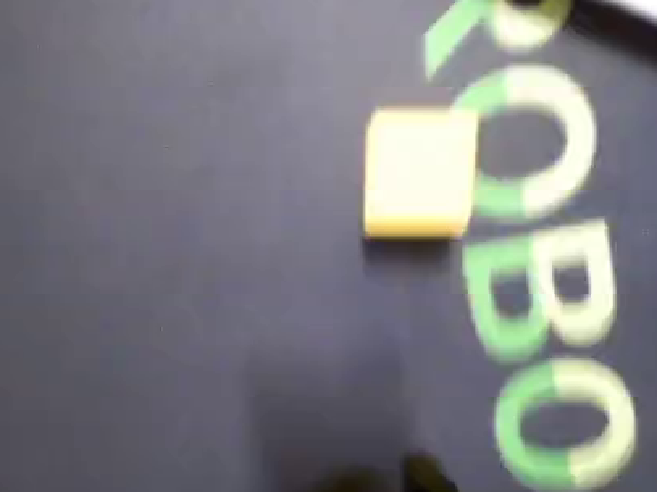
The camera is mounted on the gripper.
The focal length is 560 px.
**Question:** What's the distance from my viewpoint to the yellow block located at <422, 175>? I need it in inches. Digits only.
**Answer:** 5.3

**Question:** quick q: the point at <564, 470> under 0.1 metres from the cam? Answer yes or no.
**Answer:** no

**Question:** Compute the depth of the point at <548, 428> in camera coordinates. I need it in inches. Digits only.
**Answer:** 6.6

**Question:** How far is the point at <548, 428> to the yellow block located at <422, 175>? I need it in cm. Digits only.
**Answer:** 9.0

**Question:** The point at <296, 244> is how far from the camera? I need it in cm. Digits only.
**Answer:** 16.4

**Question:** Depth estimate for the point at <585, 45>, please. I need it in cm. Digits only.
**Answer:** 14.7

